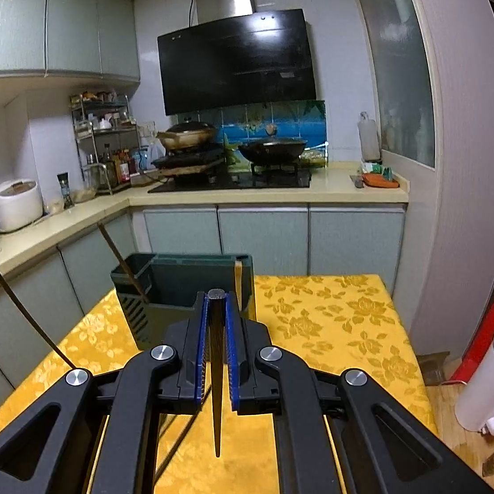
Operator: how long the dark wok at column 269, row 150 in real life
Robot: 27.5 cm
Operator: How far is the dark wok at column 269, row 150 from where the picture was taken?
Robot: 106.7 cm
